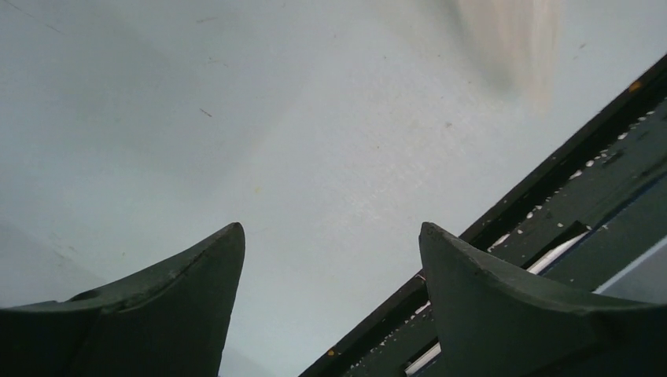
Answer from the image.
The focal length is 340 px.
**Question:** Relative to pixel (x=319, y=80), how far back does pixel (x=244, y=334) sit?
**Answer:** About 80 mm

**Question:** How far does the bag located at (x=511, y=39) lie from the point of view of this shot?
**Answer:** About 260 mm

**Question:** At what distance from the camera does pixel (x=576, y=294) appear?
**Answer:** About 74 mm

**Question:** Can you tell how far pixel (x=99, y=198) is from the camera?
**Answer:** About 285 mm

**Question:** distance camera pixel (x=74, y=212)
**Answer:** About 288 mm

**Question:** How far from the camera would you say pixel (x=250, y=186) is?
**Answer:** About 288 mm

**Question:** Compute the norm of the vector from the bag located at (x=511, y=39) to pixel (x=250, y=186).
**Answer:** About 240 mm

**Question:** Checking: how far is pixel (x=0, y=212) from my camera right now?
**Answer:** About 284 mm

